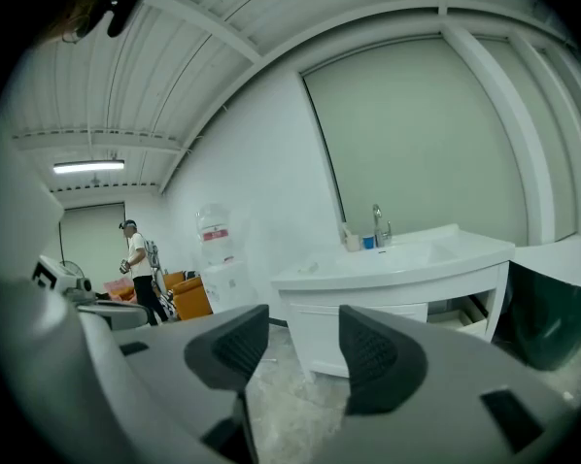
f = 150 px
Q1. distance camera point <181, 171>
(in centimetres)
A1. ~242.8 centimetres

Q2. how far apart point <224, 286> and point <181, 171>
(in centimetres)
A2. ~269.6 centimetres

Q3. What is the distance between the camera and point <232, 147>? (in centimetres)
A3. ~150.6 centimetres

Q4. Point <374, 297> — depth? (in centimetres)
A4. ~47.2 centimetres

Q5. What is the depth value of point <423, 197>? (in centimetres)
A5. ~77.4 centimetres

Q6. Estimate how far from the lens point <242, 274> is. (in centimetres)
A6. ~115.3 centimetres

